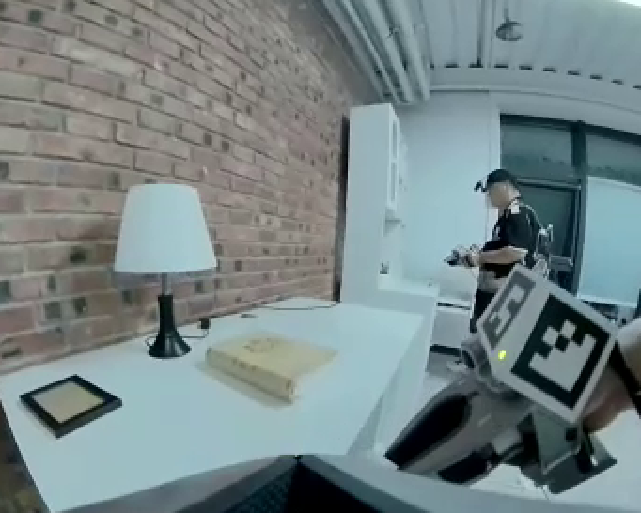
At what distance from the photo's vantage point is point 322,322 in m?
0.922

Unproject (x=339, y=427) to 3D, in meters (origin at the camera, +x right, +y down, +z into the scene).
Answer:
(0.031, 0.235, 0.348)

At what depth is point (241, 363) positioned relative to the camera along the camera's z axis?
0.453 m

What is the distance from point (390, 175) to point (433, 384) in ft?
5.065

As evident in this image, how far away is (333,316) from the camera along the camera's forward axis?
3.335 ft

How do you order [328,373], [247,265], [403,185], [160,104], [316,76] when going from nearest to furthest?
1. [328,373]
2. [160,104]
3. [247,265]
4. [316,76]
5. [403,185]

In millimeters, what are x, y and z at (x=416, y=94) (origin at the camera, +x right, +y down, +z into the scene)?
(904, -1530, 2552)

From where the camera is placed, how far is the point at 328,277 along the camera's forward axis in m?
1.785

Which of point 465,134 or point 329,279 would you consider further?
point 465,134

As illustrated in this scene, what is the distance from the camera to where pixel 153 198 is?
1.621ft

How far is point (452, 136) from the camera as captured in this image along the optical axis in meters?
2.624

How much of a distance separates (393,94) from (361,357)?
2686mm

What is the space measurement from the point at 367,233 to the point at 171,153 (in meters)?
1.245

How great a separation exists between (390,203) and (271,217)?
889mm

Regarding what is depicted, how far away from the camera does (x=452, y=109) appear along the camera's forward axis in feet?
8.596

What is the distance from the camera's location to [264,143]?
3.637 ft

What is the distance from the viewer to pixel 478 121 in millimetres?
2542

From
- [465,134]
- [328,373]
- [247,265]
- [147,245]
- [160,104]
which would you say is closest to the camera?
[147,245]

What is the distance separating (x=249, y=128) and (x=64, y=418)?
1.038 meters

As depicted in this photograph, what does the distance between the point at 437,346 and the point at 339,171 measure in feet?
6.349

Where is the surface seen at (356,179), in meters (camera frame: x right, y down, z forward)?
(0.222, -0.477, 1.772)

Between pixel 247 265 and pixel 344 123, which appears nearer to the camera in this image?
pixel 247 265
